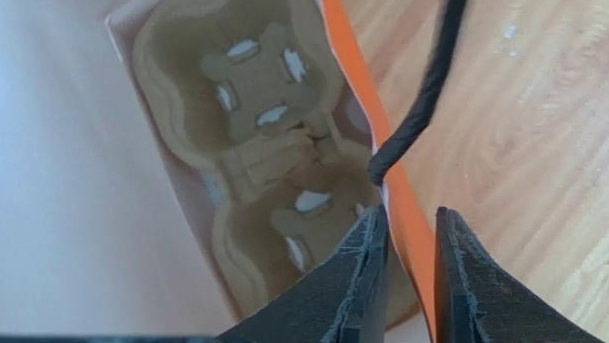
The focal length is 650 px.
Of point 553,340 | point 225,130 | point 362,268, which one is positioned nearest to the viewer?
point 553,340

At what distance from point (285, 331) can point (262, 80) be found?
29.7 cm

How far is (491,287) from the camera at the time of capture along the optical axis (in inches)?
3.67

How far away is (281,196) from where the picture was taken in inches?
14.38

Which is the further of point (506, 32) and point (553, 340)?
point (506, 32)

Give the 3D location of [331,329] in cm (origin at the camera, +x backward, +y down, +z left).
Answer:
(-8.1, 1.9, -0.4)

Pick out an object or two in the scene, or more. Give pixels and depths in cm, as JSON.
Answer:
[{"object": "pulp cup carrier", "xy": [255, 125], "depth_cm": 36.8}]

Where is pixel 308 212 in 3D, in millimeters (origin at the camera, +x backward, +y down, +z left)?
(-362, 22, -4)

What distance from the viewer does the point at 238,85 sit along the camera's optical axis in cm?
37.0

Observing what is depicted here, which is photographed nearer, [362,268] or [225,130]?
[362,268]

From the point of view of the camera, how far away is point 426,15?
1.286 feet

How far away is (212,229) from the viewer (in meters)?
0.377

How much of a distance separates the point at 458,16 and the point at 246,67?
132mm

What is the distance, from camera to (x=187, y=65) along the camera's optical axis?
1.237ft

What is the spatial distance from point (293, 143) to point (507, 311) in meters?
0.285

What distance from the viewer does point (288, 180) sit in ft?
1.198

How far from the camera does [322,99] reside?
0.362m

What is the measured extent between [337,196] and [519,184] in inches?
4.43
